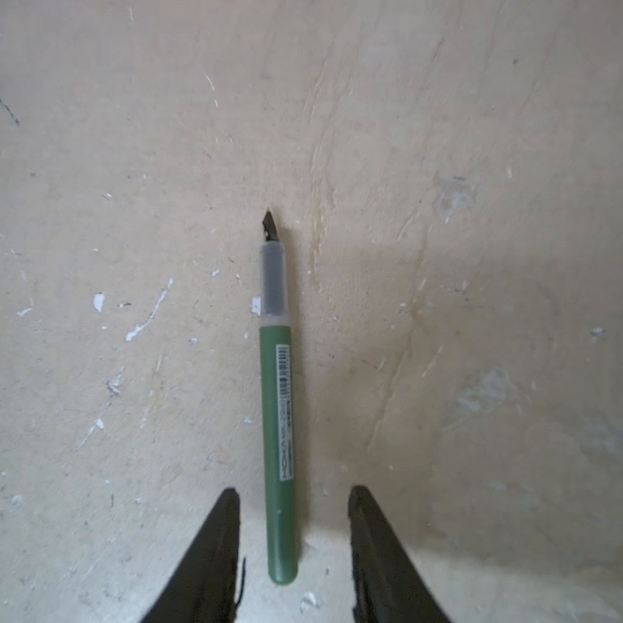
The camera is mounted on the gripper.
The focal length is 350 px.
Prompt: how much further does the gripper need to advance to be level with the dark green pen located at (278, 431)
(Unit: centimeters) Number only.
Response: 2.8

